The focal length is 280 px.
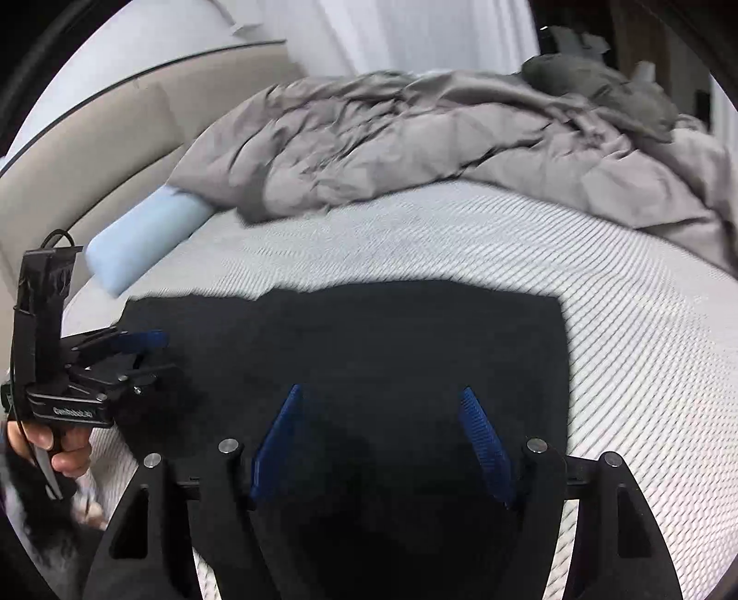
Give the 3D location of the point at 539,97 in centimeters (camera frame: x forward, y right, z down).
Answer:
(32.7, 28.6, -37.8)

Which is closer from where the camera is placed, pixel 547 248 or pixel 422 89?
pixel 547 248

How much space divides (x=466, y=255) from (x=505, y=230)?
0.08 meters

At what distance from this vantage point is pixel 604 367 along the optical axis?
0.15 metres

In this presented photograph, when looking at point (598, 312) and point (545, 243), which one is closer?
point (598, 312)

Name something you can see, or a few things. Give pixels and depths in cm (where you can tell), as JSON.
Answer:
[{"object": "beige padded headboard", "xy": [92, 153]}, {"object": "crumpled grey duvet", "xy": [415, 139], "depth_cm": 42.6}, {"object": "bed", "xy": [646, 351]}, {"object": "pale blue pillow", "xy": [143, 236], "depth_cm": 50.0}, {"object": "black pants", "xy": [392, 351]}]

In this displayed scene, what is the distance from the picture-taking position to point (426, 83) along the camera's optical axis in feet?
1.52

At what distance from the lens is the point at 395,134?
0.46m

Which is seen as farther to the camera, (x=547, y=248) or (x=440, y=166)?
(x=440, y=166)

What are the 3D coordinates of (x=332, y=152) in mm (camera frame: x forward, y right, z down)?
(493, -86, -317)

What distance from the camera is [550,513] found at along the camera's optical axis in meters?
0.04

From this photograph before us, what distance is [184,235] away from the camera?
574mm

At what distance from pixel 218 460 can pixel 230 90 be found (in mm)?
1494

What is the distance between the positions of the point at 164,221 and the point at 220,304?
461 mm

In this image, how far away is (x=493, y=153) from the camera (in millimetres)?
397

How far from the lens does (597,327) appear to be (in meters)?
0.18

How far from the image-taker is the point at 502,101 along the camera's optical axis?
0.38m

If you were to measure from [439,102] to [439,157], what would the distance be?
0.17 m
